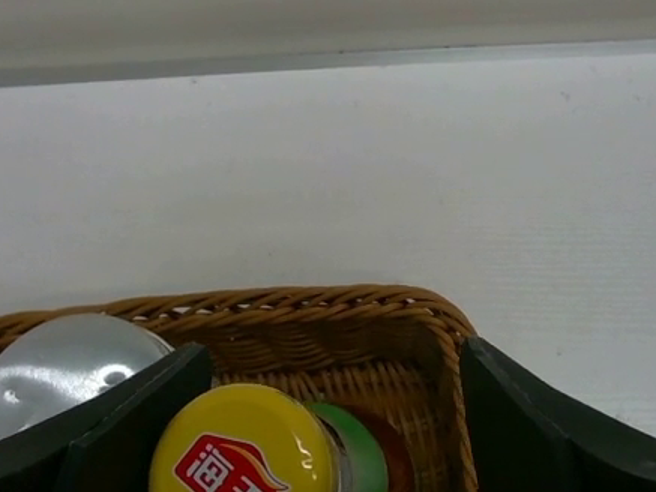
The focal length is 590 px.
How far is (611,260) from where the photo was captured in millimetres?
318

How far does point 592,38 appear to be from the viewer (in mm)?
400

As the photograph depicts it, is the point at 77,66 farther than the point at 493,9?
Yes

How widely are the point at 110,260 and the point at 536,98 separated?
0.933ft

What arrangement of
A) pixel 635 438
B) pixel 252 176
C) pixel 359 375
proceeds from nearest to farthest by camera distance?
pixel 635 438 < pixel 359 375 < pixel 252 176

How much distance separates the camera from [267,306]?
27.0cm

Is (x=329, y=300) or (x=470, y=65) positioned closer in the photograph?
(x=329, y=300)

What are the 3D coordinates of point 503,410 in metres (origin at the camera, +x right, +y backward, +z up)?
(0.032, -0.104, -0.030)

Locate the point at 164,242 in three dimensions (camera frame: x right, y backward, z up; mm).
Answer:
(-98, -361, 2)

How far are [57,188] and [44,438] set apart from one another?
1.113ft

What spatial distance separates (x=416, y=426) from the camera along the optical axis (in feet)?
0.91

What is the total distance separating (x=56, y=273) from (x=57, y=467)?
0.31m

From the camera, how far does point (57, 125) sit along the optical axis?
0.42 m

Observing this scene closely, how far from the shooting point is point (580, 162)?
0.35 m

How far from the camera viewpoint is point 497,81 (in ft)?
1.27

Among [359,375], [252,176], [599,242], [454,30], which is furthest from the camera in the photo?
[454,30]

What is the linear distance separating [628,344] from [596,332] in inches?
0.65

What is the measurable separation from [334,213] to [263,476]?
0.26 m

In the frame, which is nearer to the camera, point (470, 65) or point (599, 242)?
point (599, 242)

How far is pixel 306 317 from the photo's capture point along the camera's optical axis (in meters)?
0.26

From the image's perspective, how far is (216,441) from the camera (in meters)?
0.10

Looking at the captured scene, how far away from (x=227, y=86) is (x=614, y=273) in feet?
0.91

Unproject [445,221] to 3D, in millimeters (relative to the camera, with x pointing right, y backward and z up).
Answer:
(68, -343, 14)
